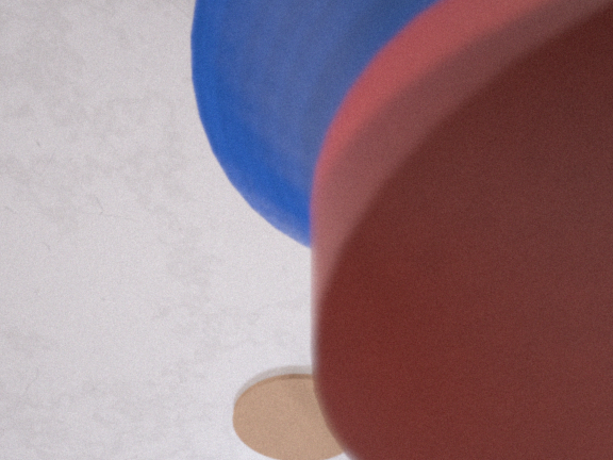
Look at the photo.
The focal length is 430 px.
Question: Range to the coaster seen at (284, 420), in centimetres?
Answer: 28.0 centimetres

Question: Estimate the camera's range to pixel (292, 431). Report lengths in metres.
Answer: 0.286 metres

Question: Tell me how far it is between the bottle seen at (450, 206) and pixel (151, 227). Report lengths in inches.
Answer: 8.3 inches

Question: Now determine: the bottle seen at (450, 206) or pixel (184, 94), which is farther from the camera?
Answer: pixel (184, 94)

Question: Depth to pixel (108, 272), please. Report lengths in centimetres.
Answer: 22.4 centimetres

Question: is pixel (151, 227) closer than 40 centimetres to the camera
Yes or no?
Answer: yes

